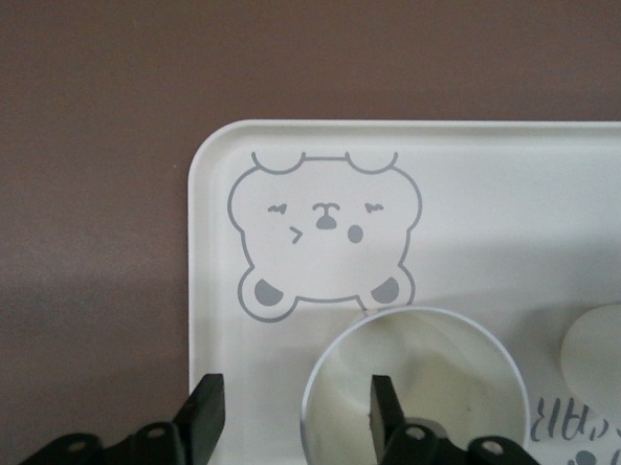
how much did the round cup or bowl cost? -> i can't tell what it cost from a photo.
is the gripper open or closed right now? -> it's open, with a gap between its two black fingers.
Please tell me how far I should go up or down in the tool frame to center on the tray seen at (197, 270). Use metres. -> Looks like 0.050 m up.
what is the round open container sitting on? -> the white tray
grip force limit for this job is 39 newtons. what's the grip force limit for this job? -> the grip force limit is 39 newtons.
